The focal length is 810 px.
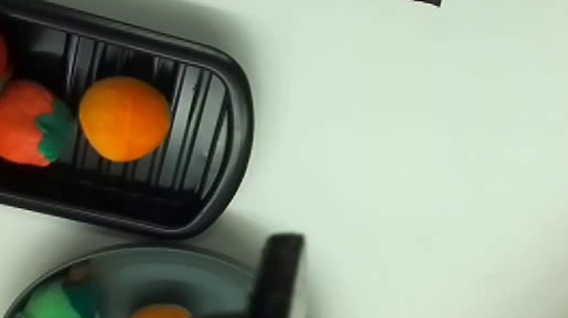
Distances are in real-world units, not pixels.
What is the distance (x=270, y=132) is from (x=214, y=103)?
47 millimetres

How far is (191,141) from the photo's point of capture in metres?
0.581

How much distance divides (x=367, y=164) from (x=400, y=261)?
0.095 meters

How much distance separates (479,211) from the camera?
24.36 inches

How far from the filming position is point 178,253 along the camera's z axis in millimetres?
625

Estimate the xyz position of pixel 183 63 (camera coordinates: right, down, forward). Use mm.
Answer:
(-63, -62, 529)

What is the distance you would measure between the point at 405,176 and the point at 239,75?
0.154 meters

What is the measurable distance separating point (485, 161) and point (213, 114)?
0.204m

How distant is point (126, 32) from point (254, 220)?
18.1cm

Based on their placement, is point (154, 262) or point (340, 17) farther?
point (154, 262)

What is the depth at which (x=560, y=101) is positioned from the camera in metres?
0.570

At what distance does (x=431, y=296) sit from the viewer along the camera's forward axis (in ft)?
2.169

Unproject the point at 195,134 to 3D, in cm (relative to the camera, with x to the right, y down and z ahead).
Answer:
(-6.1, -1.7, 57.8)

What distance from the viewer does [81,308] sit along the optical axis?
2.036 feet

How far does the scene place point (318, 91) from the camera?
22.39 inches

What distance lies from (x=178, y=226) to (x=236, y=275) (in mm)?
74

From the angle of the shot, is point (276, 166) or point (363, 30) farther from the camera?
point (276, 166)

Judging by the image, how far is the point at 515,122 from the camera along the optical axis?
1.899ft

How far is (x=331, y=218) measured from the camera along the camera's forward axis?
62.3cm

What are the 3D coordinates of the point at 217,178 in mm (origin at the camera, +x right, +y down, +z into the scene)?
(-45, 14, 575)
